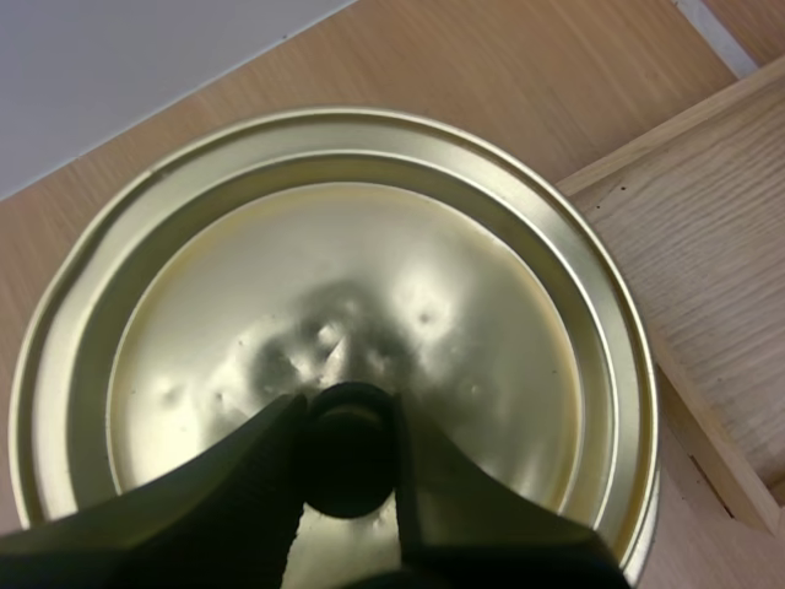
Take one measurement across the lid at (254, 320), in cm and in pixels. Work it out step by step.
Physical size ≈ 17.1 cm
Edges: (41, 301), (650, 358)
Size in pixels = √((650 - 41)² + (358 - 301)²) = 612 px
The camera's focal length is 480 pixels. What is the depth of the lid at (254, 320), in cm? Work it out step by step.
Depth = focal length × physical size / size in pixels = 480 × 17.1 / 612 = 13.4 cm
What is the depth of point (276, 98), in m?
0.25
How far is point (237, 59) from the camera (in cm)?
25.4
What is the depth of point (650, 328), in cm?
19.7
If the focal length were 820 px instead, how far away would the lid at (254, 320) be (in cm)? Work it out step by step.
Depth = focal length × physical size / size in pixels = 820 × 17.1 / 612 = 22.9 cm
